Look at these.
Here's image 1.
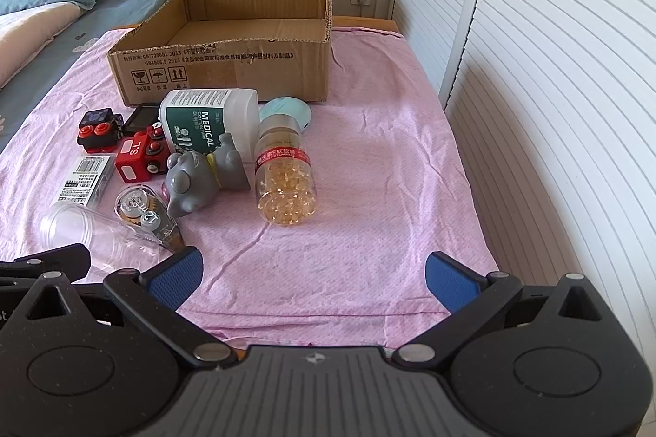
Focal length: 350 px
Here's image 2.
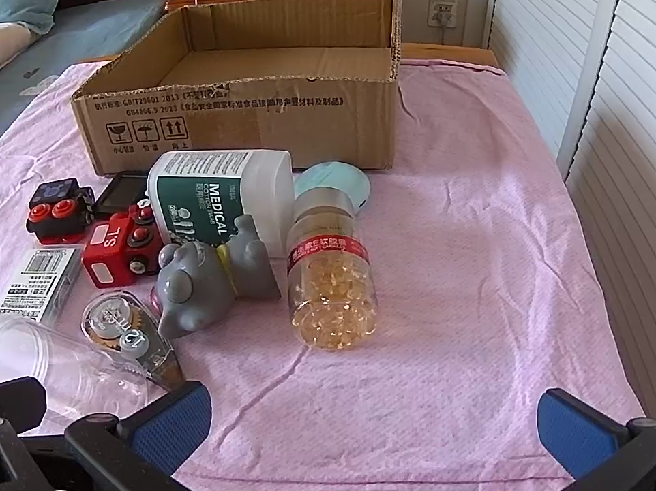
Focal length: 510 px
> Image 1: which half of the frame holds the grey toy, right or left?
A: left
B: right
A
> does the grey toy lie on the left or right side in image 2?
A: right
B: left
B
